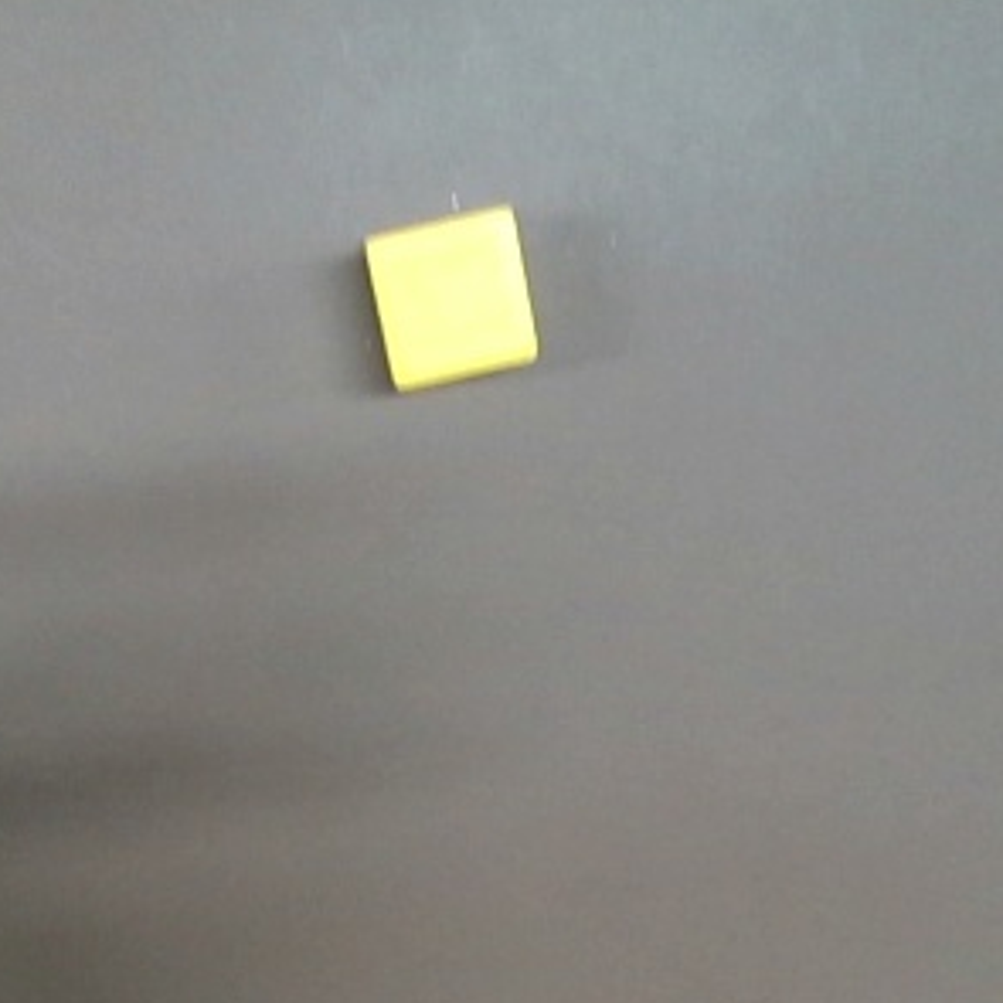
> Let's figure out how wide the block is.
About 5.1 cm
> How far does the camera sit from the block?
About 44.4 cm
